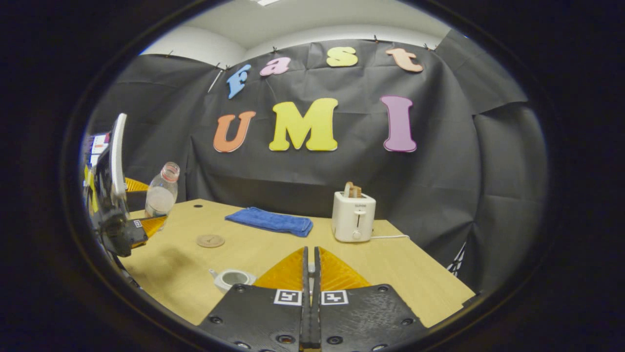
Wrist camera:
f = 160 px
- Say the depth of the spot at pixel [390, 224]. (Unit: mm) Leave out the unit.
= 618
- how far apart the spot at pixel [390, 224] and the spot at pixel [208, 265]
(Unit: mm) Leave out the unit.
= 697
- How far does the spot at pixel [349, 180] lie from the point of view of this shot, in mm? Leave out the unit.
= 677
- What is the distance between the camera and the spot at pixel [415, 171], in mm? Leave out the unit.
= 572
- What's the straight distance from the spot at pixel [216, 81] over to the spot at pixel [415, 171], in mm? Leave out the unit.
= 1658
